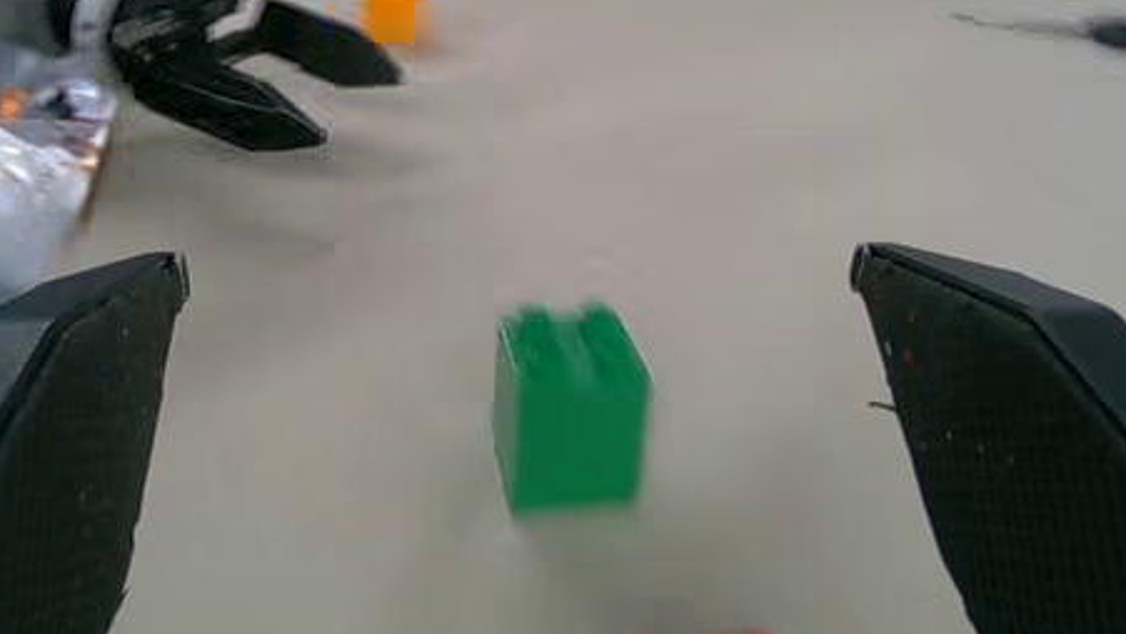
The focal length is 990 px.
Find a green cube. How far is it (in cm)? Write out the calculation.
Position in the image: (575, 378)
Edges: (572, 318), (572, 505)
Apparent size = 505 - 318 = 187 px
Actual size ≈ 4.5 cm
Distance from the camera = focal length * actual size / apparent size = 990 * 4.5 / 187 = 23.8 cm
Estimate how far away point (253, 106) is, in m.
0.385
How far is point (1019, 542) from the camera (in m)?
0.075
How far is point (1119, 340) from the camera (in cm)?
7.3
